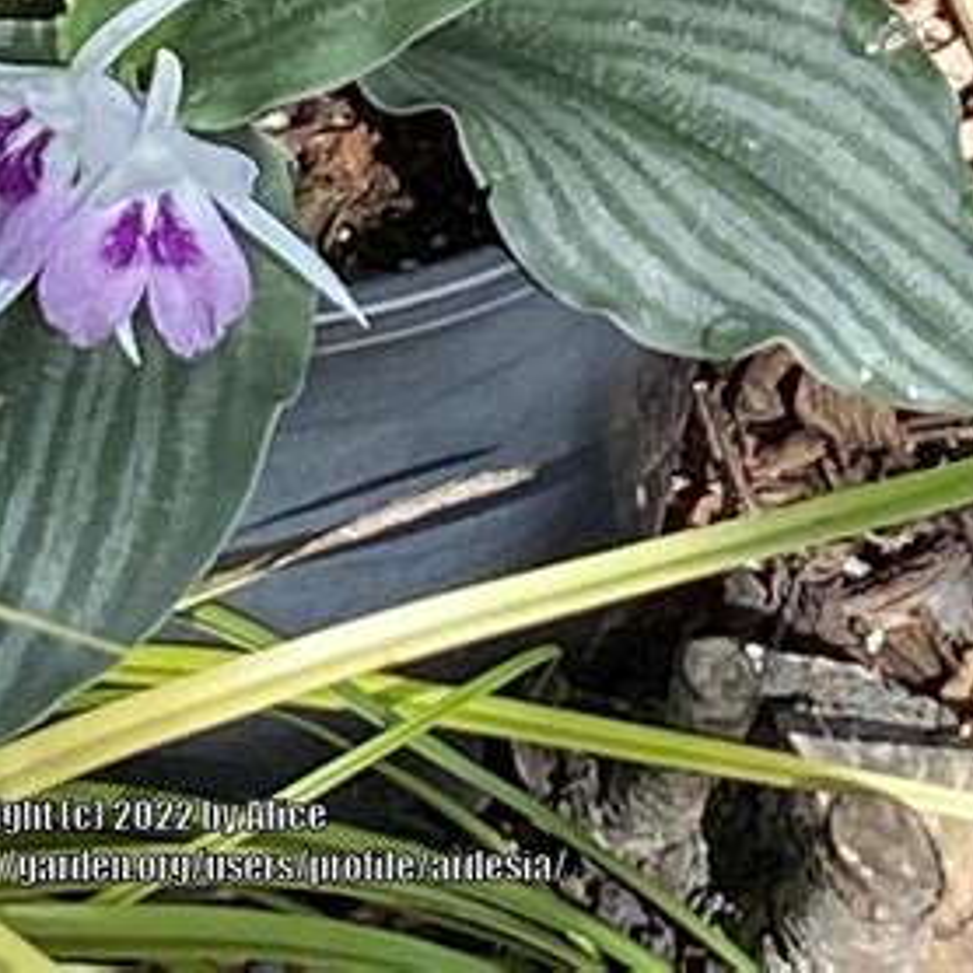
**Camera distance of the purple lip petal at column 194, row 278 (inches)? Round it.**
33 inches

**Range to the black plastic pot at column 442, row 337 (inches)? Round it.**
34 inches

